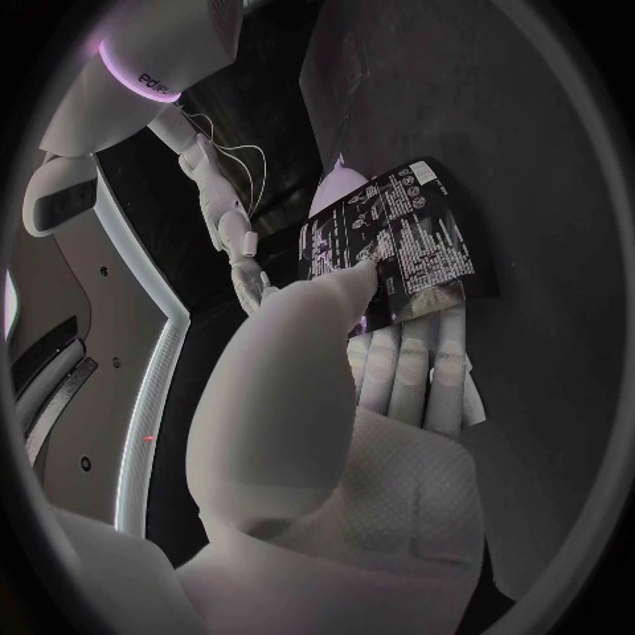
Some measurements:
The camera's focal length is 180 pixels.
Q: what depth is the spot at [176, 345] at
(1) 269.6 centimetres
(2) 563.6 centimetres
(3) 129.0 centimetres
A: (3) 129.0 centimetres
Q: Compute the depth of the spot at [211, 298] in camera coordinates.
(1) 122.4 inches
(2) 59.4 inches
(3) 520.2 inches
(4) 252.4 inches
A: (2) 59.4 inches
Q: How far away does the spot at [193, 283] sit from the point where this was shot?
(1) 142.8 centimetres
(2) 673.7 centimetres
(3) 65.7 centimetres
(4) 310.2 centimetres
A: (1) 142.8 centimetres
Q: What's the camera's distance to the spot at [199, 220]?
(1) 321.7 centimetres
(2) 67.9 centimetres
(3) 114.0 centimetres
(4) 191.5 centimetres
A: (3) 114.0 centimetres
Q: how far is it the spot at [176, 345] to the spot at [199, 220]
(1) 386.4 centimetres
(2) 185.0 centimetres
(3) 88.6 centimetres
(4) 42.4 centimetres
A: (3) 88.6 centimetres
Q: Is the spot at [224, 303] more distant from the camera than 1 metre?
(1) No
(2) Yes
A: (2) Yes
